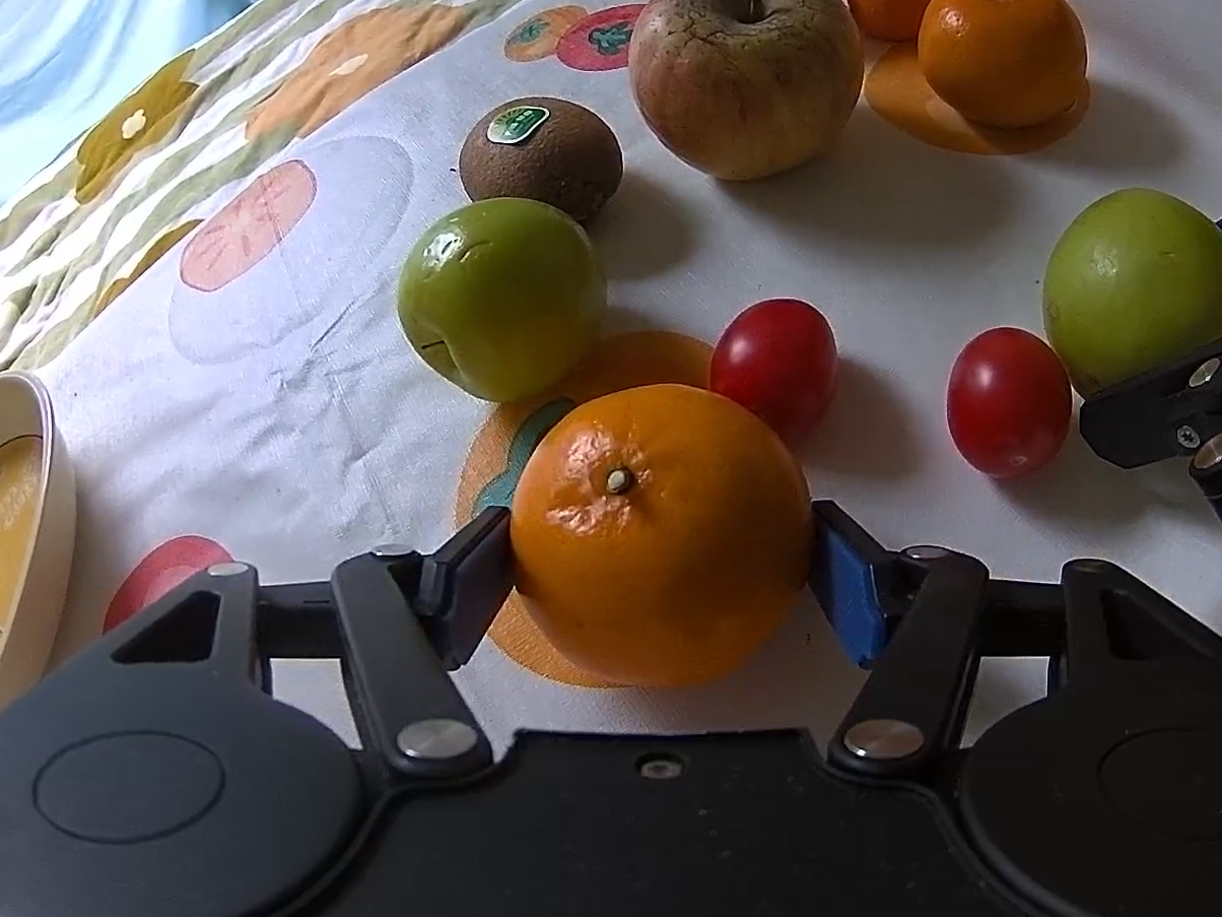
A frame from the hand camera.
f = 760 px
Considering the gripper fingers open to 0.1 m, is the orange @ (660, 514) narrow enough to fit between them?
Yes
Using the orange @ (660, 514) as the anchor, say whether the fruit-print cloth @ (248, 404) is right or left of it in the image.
Left
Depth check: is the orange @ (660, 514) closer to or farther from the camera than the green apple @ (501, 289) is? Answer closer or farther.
Closer
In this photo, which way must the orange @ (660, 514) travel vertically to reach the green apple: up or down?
Up
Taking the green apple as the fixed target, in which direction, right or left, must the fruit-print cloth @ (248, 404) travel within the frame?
Right
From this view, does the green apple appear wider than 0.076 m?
No
